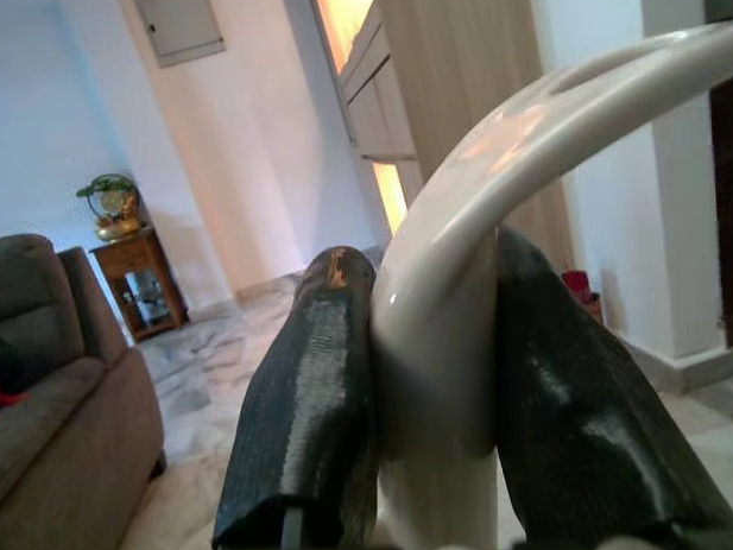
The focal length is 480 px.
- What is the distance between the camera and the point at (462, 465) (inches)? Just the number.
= 3.0
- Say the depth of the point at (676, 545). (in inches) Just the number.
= 3.0
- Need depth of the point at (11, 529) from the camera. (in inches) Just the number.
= 35.7
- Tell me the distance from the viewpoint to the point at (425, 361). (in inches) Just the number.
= 2.6
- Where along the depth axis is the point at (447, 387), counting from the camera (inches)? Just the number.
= 2.7
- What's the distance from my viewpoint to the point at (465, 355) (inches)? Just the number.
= 2.6
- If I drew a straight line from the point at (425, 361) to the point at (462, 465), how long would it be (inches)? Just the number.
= 0.8
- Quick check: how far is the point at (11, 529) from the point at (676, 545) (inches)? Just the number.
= 46.2
